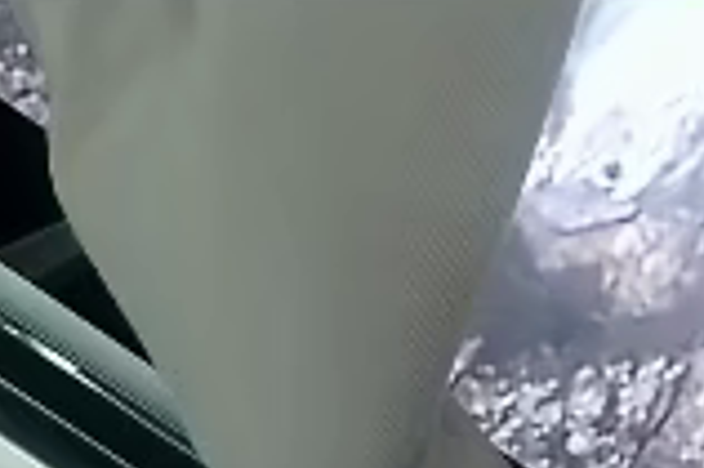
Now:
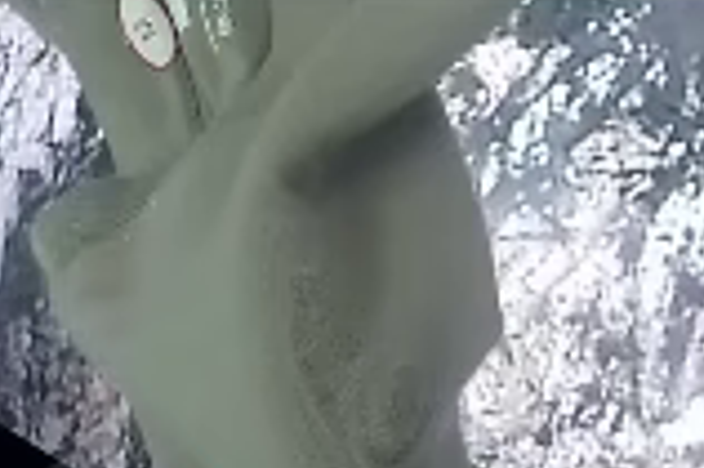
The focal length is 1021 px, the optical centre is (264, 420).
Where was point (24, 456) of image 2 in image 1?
[6, 123]
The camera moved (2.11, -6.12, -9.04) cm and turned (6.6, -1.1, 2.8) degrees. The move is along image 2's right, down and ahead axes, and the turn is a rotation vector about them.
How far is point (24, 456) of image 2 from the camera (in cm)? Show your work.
In image 1: (6, 123)
Lens distortion: small
With the camera's turn undone = (6, 123) rotated by (-6.6, 1.1, -2.8) degrees = (22, 260)
Disparity in y = 260 - 456 = -196 px
Pixels from centre = 260 - 420 = -160 px
Depth = (focal length × move down - pixels from centre × move ahead) / disparity = (1021 × (-6.12) - (-160) × (-9.04)) / (-196) = (-6248.52 - 1446.4) / (-196) = -7694.92 / (-196) = 39.3 cm
